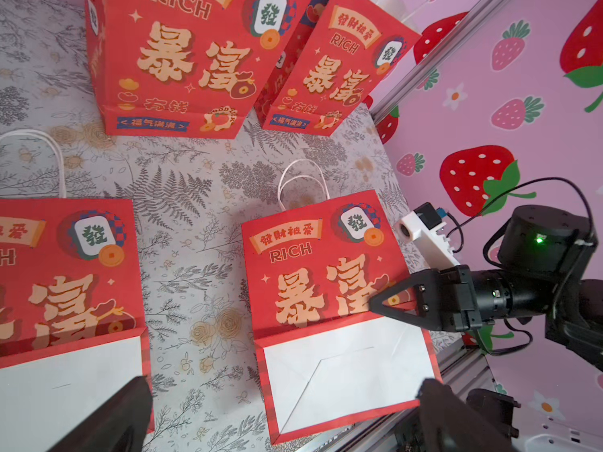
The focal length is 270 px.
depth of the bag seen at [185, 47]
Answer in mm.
Approx. 315 millimetres

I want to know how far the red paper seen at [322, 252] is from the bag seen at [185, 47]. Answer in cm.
Approx. 27.9 centimetres

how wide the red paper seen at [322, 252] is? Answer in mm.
Approx. 137 millimetres

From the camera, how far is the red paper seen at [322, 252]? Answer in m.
Approx. 0.338 metres

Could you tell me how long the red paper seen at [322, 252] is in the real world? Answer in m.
Approx. 0.192 metres

